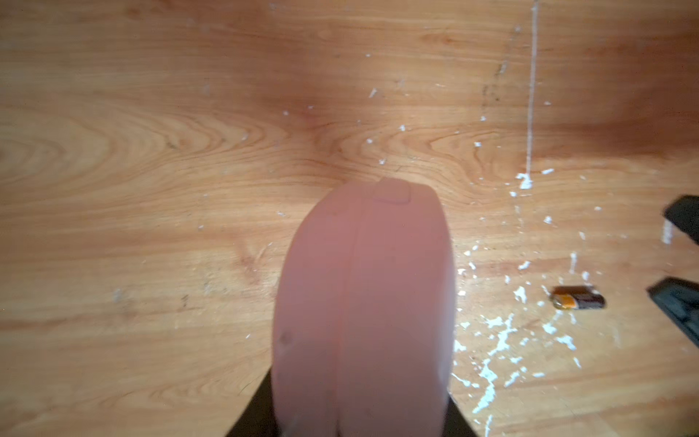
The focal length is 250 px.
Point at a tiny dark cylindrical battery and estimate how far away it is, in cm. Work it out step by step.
Location: (581, 296)
Edges: (550, 297), (603, 297)
Size in pixels = 603 - 550 = 53 px
True size ≈ 5.4 cm
Depth = focal length · true size / size in pixels = 250 · 5.4 / 53 = 25.5 cm
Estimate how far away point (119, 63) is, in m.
0.156
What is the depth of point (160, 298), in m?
0.199
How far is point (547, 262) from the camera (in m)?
0.236
